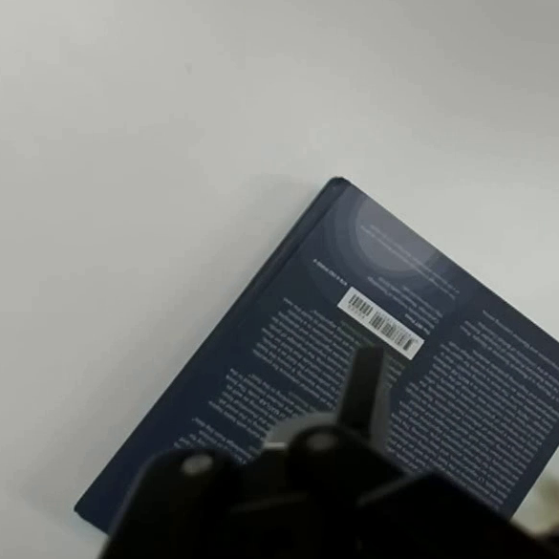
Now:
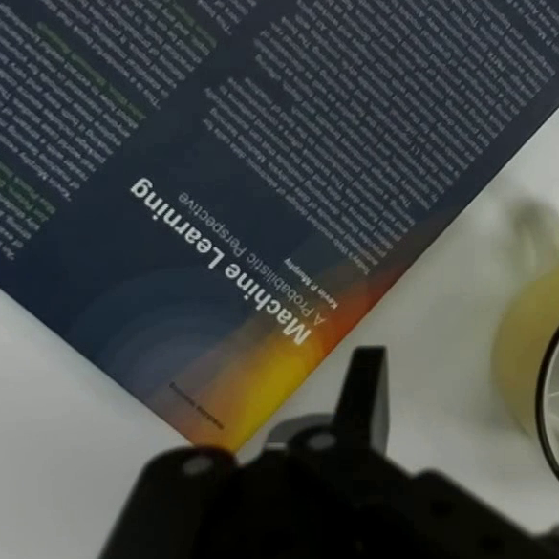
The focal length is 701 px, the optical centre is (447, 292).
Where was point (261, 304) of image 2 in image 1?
out of view
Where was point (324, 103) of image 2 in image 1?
[422, 461]
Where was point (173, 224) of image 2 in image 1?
hidden
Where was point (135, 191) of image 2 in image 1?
hidden
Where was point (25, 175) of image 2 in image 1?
hidden
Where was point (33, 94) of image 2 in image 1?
hidden
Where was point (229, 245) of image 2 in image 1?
hidden
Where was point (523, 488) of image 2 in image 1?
out of view
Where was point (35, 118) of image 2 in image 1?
hidden
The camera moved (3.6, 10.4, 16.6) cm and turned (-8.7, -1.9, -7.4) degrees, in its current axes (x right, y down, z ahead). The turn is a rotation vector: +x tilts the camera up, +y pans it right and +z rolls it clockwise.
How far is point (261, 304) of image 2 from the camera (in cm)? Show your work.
In image 1: out of view, so can't triangulate
Estimated depth ~ 26.2 cm
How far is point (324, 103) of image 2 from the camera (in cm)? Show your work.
In image 1: (422, 461)
Lens distortion: small
Corrected for the turn = (422, 461) rotated by (8.7, 1.9, 7.4) degrees = (431, 349)
Parallax in y = 349 - 103 = 246 px
Pixels from centre = 349 - 292 = 57 px
Depth = (focal length * move down - pixels from centre * move ahead) / parallax = (701 * 10.4 - 57 * 16.6) / 246 = (7290.4 - 946.2) / 246 = 6344.2 / 246 = 25.8 cm
